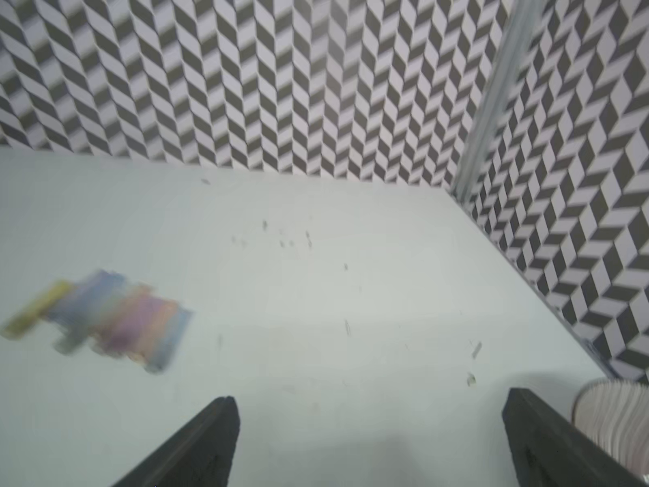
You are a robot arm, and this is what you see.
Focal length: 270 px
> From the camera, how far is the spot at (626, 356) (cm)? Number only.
25.3
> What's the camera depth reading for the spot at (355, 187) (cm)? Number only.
48.3
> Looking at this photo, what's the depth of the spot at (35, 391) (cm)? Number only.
17.7
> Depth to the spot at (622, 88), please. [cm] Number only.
26.8
